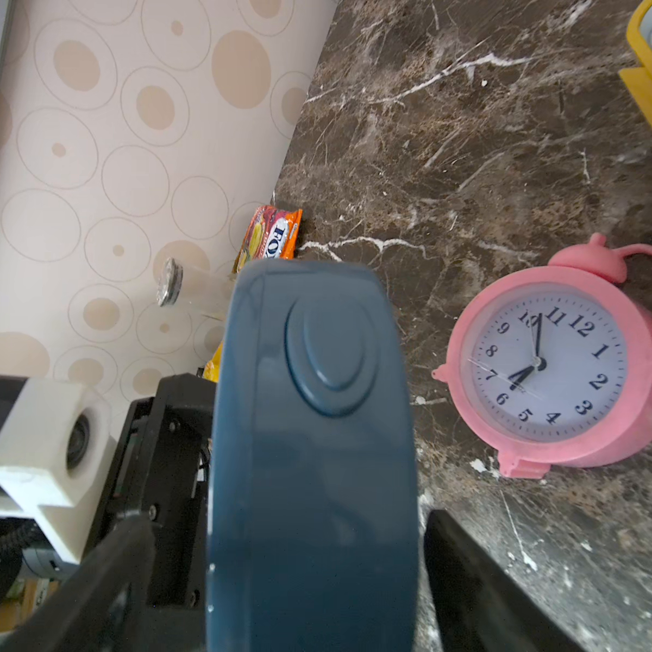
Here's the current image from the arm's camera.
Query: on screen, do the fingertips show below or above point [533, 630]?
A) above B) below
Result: A) above
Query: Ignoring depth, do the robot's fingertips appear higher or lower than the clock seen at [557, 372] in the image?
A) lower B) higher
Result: A) lower
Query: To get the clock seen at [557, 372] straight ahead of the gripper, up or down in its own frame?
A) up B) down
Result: B) down
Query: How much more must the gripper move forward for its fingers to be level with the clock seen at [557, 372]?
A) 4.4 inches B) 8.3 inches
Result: A) 4.4 inches
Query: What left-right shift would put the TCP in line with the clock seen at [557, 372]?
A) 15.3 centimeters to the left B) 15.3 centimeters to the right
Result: B) 15.3 centimeters to the right
